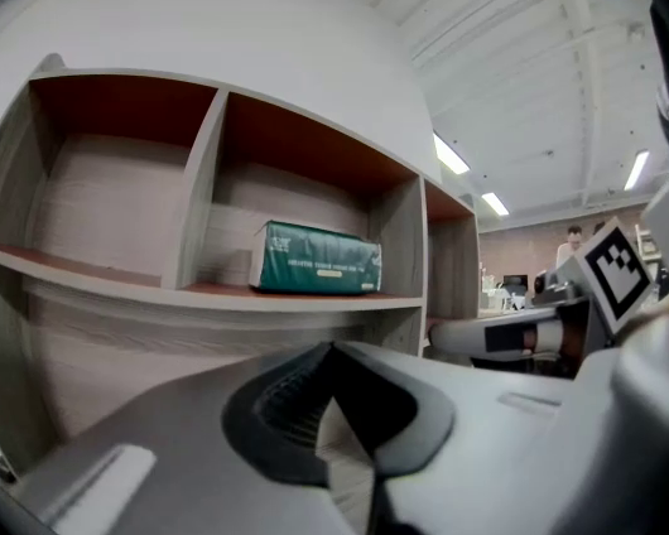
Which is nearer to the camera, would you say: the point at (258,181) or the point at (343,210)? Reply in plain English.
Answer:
In this photo, of the point at (258,181) and the point at (343,210), the one closer to the camera is the point at (258,181).
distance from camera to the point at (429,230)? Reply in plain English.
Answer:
In this image, the depth of the point at (429,230) is roughly 20.5 inches.
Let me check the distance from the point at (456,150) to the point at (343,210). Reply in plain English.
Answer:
The direct distance between the point at (456,150) and the point at (343,210) works out to 110.4 inches.
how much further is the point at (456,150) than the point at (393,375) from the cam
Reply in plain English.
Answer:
How much farther the point at (456,150) is than the point at (393,375) from the camera: 79.5 inches.
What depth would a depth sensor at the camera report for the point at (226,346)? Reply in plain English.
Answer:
The image puts the point at (226,346) at a depth of 9.6 inches.
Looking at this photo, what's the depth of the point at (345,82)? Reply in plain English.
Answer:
The point at (345,82) sits 14.8 inches from the camera.
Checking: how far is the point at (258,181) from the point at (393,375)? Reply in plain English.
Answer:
As the crow flies, the point at (258,181) to the point at (393,375) is 12.3 inches.
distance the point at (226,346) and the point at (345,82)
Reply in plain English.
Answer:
Straight-line distance, the point at (226,346) to the point at (345,82): 25.8 inches.
